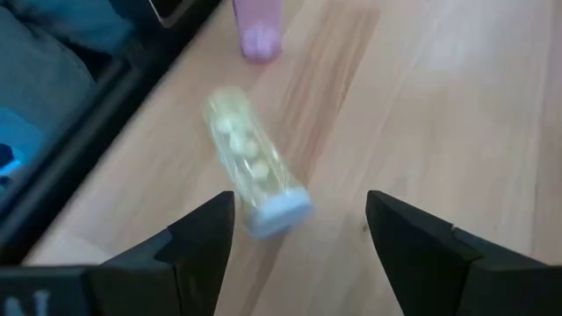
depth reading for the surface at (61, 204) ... 13.2 cm.
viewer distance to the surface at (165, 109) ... 14.9 cm.
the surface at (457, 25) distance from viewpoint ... 16.6 cm.
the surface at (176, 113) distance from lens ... 14.8 cm.
